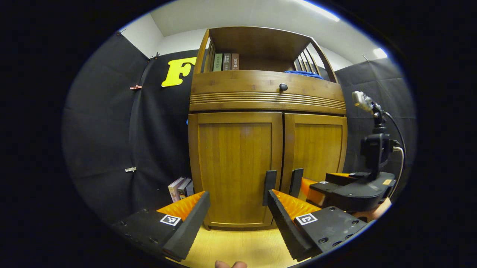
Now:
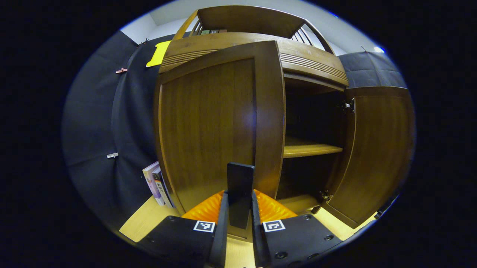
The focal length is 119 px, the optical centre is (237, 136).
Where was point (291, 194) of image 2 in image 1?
hidden
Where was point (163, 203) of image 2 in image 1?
hidden
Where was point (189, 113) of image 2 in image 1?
[226, 152]
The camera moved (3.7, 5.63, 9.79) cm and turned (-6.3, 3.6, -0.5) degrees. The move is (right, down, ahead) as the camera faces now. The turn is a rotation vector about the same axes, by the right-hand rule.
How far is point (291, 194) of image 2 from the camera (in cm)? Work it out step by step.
In image 1: hidden, so can't triangulate
Depth: about 45.4 cm
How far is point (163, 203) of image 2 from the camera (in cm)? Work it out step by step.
In image 1: hidden, so can't triangulate
Depth: about 43.6 cm
